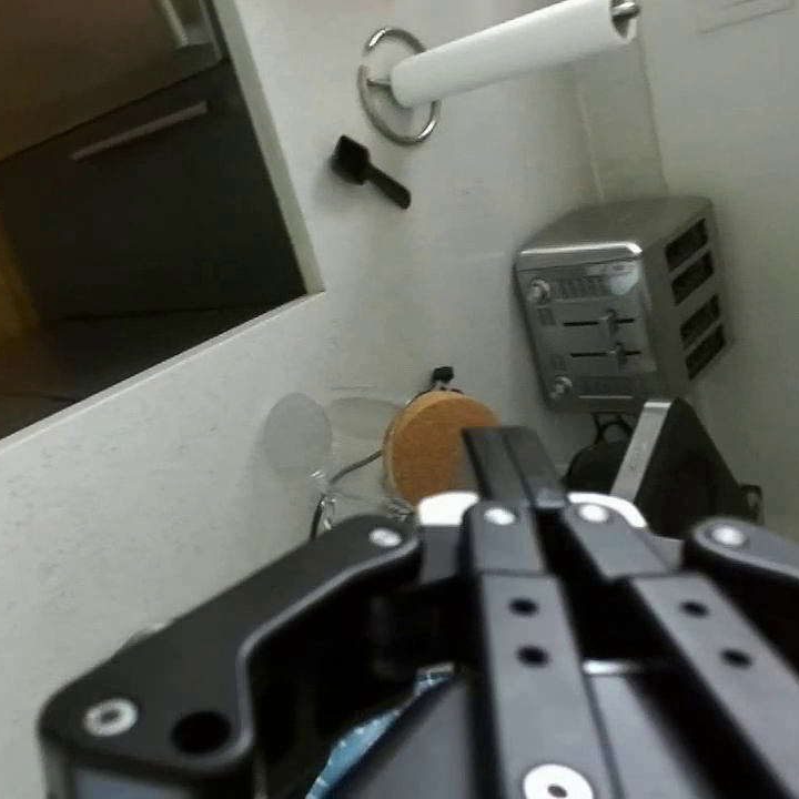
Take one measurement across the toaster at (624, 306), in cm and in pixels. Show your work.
Real span: about 30.1 cm
Edges: (524, 323), (727, 290)
Span in pixels = sqrt((727 - 524)^2 + (323 - 290)^2) = 206 px
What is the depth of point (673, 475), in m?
0.789
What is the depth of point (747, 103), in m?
1.080
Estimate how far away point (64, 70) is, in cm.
109.2
